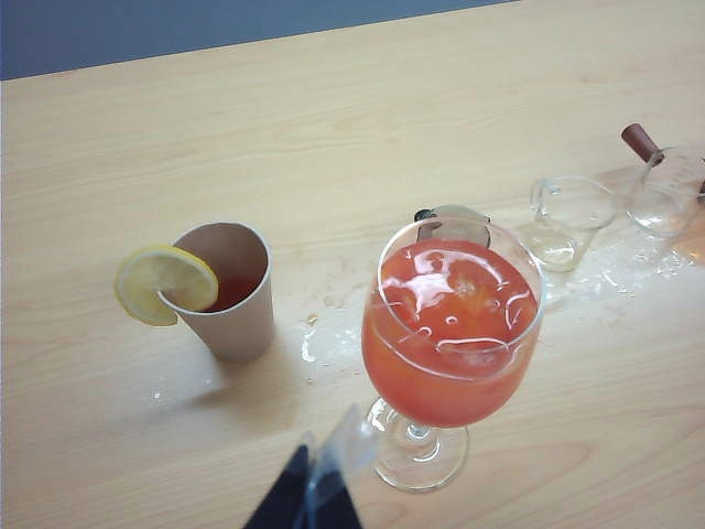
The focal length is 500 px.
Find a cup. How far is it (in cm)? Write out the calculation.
Position in the image: (574, 206)
Edge pixels: (530, 192), (592, 240)
Size in pixels = √((592 − 530)² + (240 − 192)²) = 78 px
Actual size ≈ 7.4 cm
Depth = focal length × actual size / size in pixels = 500 × 7.4 / 78 = 47.4 cm
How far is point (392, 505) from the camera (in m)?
0.330
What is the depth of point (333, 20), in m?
0.657
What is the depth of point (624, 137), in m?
0.489
